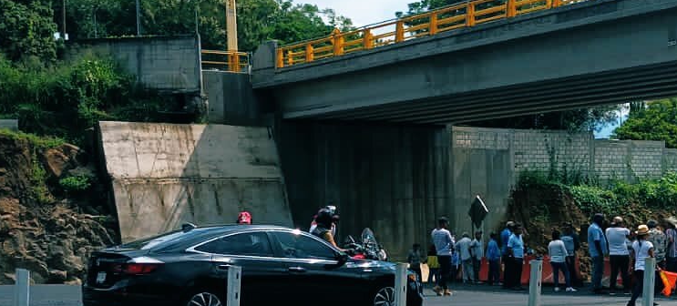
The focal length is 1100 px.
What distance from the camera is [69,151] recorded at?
34.8 m

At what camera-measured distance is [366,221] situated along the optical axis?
39.8 metres

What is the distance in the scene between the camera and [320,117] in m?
38.1

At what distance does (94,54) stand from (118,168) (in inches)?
249

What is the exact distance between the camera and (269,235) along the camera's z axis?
1445 cm

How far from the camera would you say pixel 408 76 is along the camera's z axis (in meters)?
34.3

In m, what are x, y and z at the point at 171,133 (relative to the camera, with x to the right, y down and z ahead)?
(-5.44, -0.63, 36.56)

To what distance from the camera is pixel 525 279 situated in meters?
30.8

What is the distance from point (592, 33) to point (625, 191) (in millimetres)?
20043

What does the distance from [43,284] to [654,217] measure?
2742 cm

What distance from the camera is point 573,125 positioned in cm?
5749

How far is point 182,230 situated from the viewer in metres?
14.5

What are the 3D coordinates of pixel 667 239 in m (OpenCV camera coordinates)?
(7.27, 1.90, 23.87)

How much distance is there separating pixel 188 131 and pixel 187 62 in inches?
116

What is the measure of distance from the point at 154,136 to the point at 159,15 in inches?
1671

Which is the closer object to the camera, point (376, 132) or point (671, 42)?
point (671, 42)

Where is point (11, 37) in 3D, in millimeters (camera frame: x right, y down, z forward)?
(-13142, -4631, 45567)

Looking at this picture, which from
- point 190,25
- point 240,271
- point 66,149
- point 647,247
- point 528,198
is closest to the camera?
point 240,271

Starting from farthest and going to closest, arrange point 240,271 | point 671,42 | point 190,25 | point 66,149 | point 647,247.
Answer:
point 190,25 → point 66,149 → point 671,42 → point 647,247 → point 240,271

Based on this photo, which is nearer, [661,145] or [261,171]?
[261,171]

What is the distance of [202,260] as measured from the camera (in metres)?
13.7

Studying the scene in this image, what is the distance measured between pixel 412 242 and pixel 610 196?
415 inches
